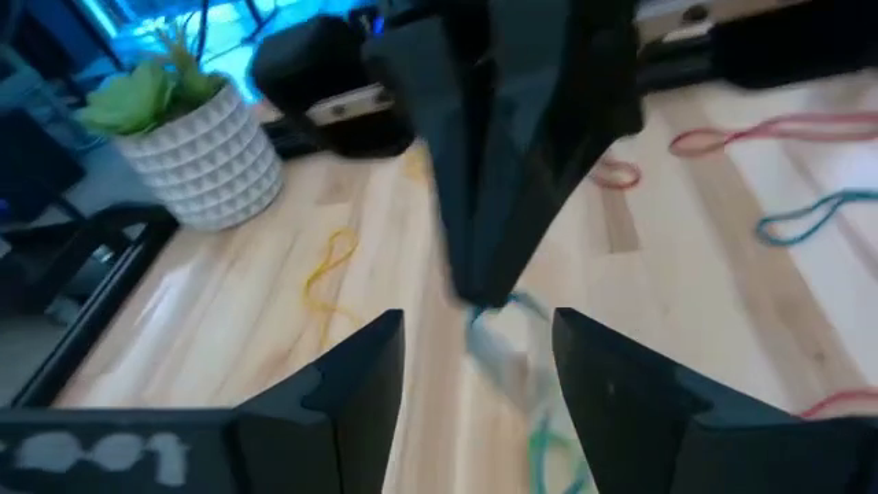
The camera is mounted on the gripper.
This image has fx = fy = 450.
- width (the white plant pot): 13.0 cm.
